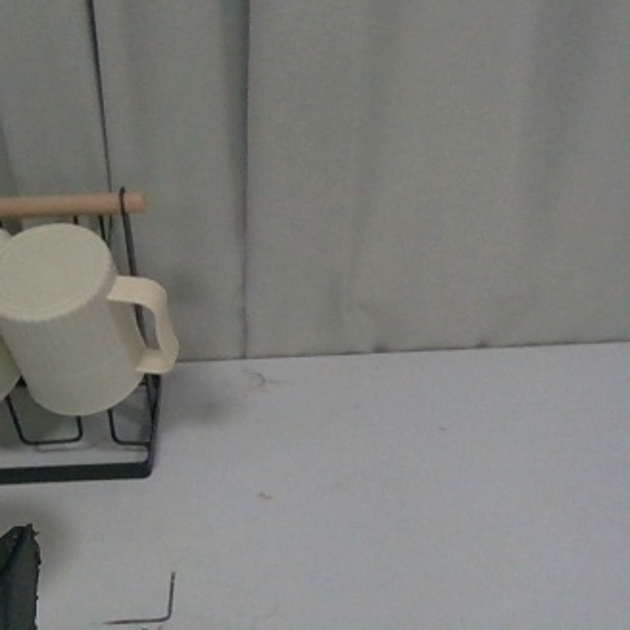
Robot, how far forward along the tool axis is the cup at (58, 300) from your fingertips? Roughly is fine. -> 30 cm
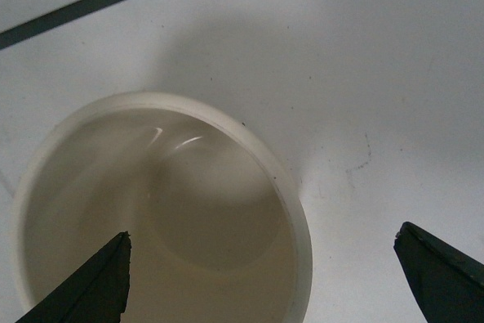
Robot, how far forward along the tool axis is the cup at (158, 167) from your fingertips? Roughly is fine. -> 8 cm
